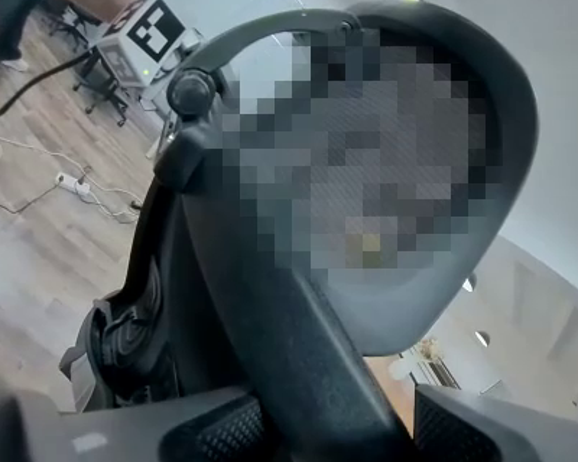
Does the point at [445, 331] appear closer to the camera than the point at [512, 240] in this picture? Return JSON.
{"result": false}
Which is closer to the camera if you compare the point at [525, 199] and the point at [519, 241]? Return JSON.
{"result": "point at [519, 241]"}
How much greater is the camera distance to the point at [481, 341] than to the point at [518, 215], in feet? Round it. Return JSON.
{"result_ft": 8}
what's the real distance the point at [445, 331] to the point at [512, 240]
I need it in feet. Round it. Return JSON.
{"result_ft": 16}
